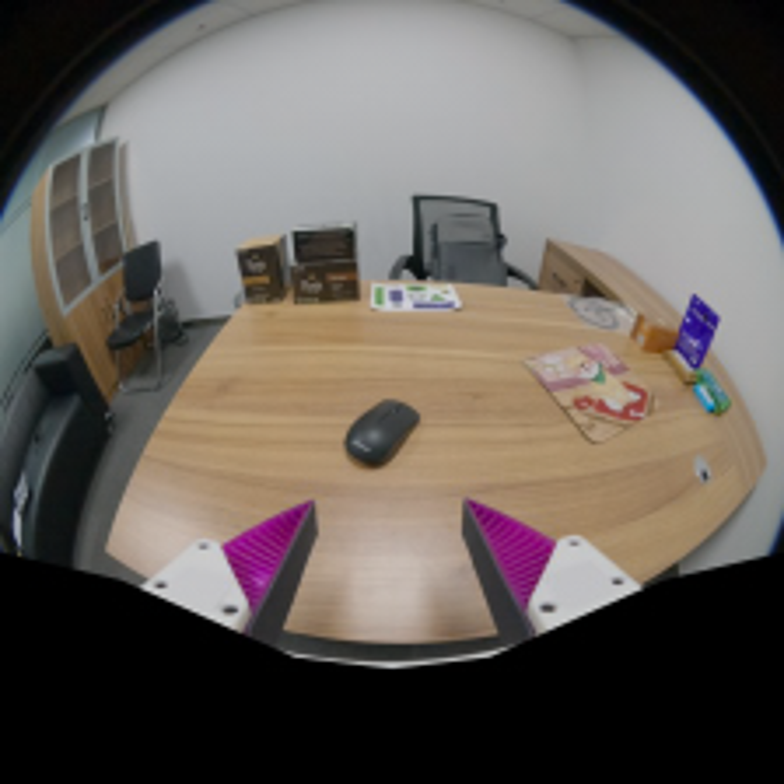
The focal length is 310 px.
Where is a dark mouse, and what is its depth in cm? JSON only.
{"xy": [372, 439], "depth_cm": 34.6}
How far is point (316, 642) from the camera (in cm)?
70.1
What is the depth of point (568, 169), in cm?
120.9
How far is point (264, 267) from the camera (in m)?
0.597
